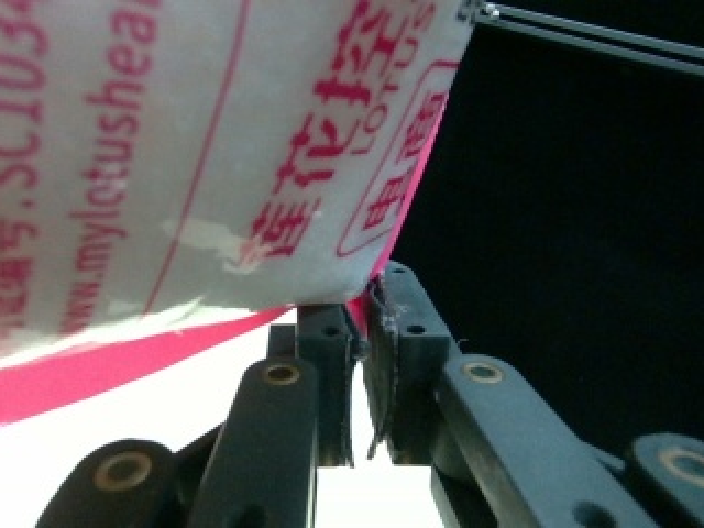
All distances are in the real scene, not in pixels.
> How far would I have to move to get from the point at 194,414 to the point at 95,425 in a straight line? No need to be exact. Reply in plain English.
Around 4 centimetres, point to point.
> distance from camera to the point at 403,300? No need to be exact. Reply in plain English.
It's about 9 centimetres away.
> Checking: how far is the point at 95,425 from my camera right now? No need to be exact. Reply in plain English.
Depth: 19 centimetres.
> The point at 287,496 nearer to the lens than the point at 432,364?
Yes.
> How far away does the point at 353,289 sit from the point where this was shot? No need to be exact. Reply in plain English.
I'd say 10 centimetres.
> How much distance separates the camera from the point at 201,452? No need to be exact. Reply in plain English.
Roughly 6 centimetres.
